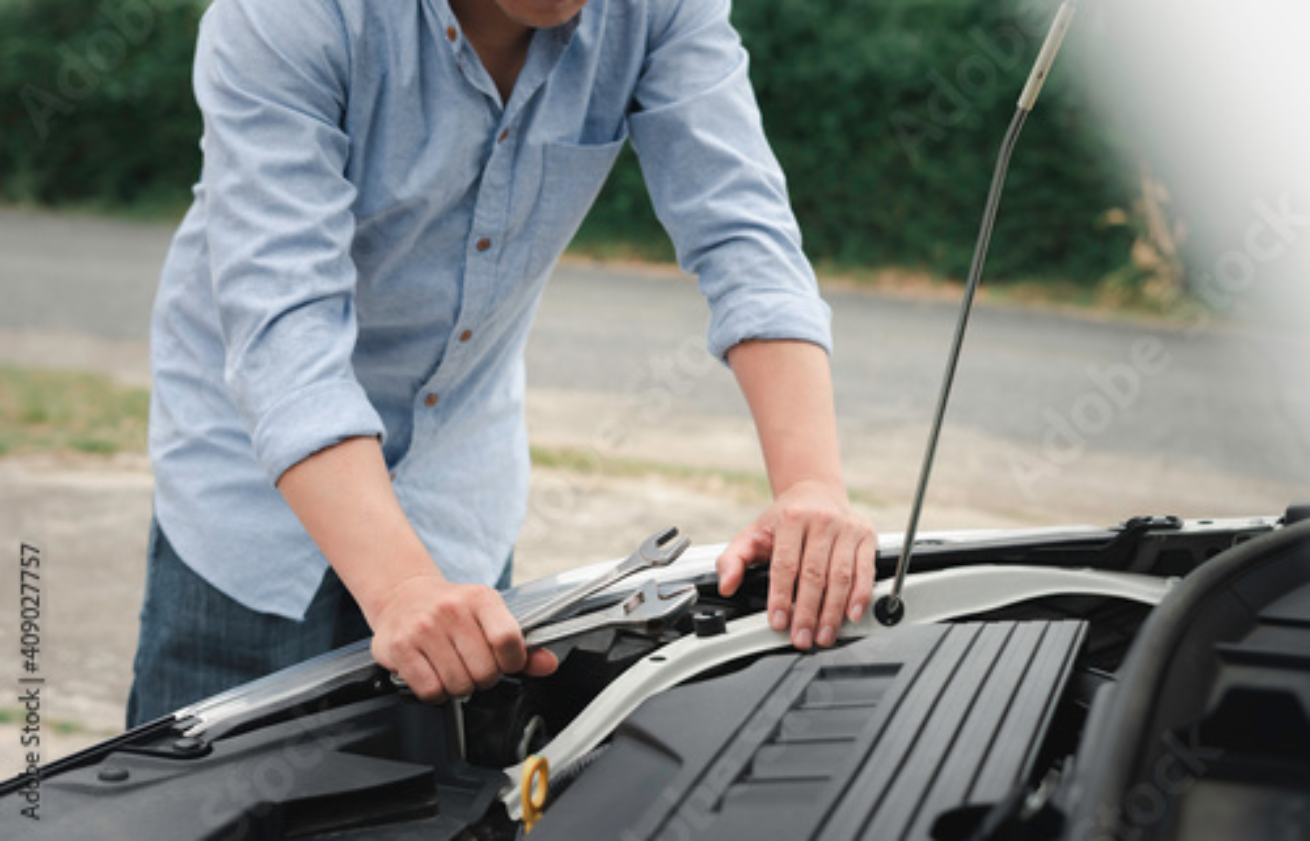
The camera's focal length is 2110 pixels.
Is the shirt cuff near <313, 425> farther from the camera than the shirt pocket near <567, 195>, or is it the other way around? the shirt pocket
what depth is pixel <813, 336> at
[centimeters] about 218.5 cm
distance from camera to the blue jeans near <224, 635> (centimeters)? about 225.0 cm
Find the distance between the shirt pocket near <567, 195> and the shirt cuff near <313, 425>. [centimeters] about 46.7 cm
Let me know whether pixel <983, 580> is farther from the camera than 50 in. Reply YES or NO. YES
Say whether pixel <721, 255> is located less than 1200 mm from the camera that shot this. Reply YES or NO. NO
